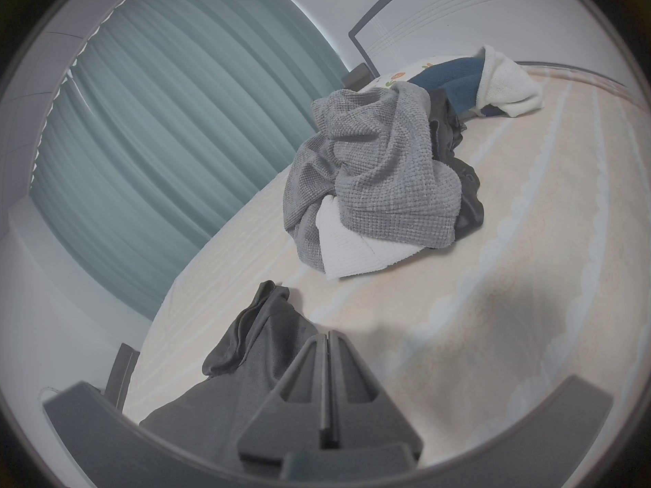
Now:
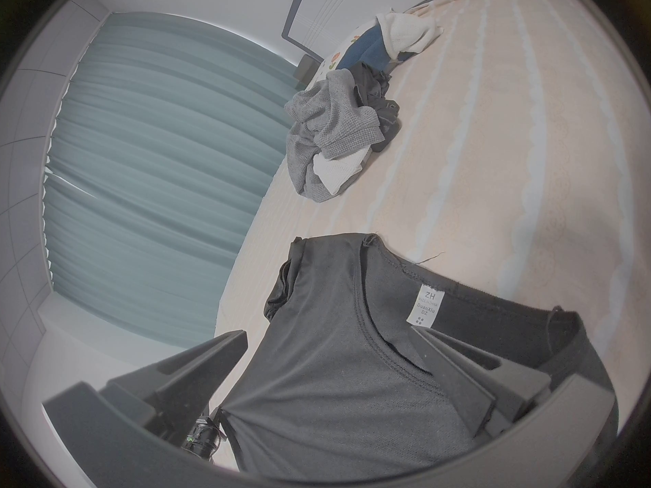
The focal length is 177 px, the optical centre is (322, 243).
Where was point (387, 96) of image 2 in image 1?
[460, 155]
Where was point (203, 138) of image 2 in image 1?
[224, 104]
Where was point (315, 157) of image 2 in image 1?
[327, 200]
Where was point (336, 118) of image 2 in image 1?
[393, 164]
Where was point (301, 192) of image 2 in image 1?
[290, 230]
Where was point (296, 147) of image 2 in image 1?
[305, 170]
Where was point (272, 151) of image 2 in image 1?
[287, 146]
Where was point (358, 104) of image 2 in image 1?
[433, 153]
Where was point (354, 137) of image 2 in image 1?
[414, 222]
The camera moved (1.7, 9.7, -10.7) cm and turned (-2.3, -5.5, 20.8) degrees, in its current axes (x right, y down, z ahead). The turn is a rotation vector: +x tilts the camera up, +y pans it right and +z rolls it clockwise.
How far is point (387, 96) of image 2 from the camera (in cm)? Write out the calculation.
Match in image 1: (460, 155)
Lens distortion: too large to triangulate
Depth ≈ 27.0 cm
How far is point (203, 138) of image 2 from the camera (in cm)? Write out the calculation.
Match in image 1: (224, 104)
Lens distortion: too large to triangulate
Depth ≈ 105.8 cm
